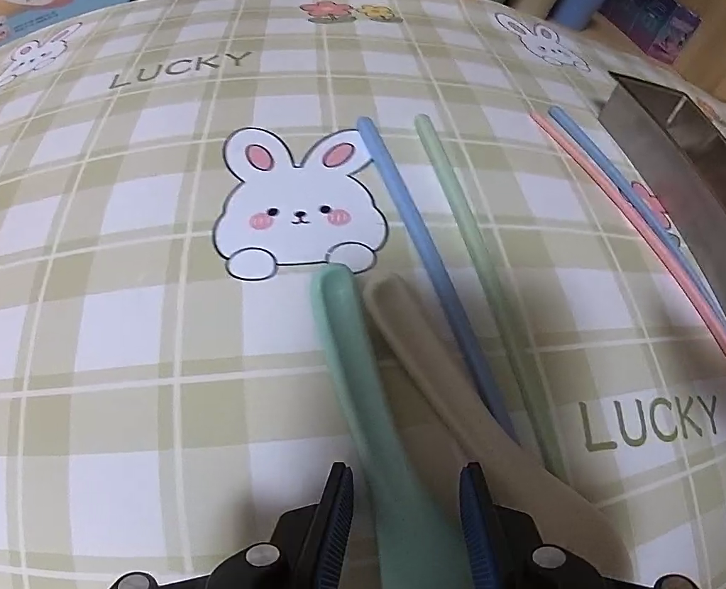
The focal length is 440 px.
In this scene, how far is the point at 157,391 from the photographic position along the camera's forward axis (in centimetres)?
13.2

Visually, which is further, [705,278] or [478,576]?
[705,278]

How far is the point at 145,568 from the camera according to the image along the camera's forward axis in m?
0.10

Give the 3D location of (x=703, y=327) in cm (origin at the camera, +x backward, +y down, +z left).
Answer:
(-18.2, 1.0, -18.2)

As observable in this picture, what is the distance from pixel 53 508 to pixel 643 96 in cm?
41.1

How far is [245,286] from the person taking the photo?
157 millimetres

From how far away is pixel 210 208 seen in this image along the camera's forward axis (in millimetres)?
175

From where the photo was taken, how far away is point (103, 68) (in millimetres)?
238

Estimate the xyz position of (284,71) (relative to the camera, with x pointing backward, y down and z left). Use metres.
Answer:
(-0.241, -0.138, 0.050)

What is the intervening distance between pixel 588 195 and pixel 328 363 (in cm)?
17.4

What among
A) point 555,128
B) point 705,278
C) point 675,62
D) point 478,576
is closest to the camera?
point 478,576

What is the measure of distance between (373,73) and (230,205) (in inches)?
5.43

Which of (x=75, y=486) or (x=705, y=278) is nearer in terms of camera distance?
(x=75, y=486)

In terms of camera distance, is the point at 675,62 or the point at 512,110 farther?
the point at 675,62

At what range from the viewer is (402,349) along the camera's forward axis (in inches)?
5.77

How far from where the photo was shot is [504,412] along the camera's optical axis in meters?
0.14

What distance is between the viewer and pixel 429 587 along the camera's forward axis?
0.10 m

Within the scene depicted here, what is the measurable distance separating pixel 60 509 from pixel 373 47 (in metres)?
0.31

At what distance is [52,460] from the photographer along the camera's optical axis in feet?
0.37

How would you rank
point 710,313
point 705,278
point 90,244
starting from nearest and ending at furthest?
point 90,244 → point 710,313 → point 705,278

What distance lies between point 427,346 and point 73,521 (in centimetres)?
13.6

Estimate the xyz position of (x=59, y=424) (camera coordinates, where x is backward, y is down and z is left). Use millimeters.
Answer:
(-121, 40, 107)

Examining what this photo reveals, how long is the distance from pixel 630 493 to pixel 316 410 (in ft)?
0.40
